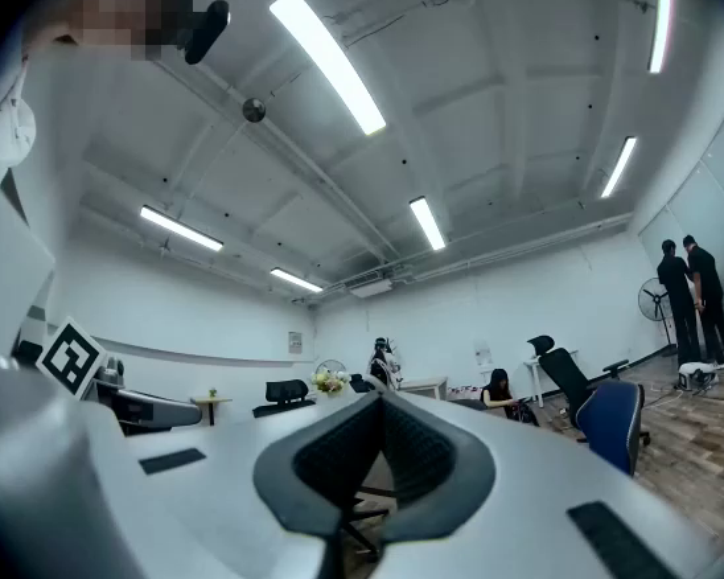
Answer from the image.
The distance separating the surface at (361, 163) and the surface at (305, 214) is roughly 114 cm.
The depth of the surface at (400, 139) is 203 cm.
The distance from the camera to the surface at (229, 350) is 341 cm.
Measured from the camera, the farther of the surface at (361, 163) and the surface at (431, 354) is the surface at (431, 354).
